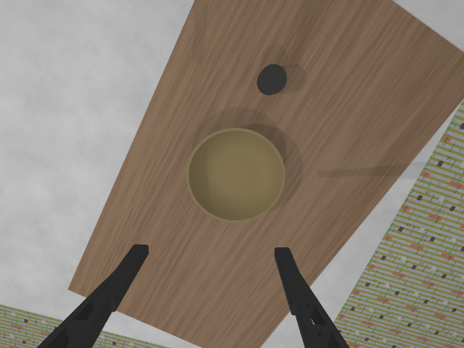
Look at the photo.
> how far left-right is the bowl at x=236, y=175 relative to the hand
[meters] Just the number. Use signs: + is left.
-0.02
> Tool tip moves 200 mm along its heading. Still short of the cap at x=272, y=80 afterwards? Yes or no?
no
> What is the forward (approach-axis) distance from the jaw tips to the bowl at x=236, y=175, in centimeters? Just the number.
15
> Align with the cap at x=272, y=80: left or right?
right
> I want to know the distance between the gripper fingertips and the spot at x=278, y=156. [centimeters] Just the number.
14
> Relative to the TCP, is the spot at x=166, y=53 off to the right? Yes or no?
no
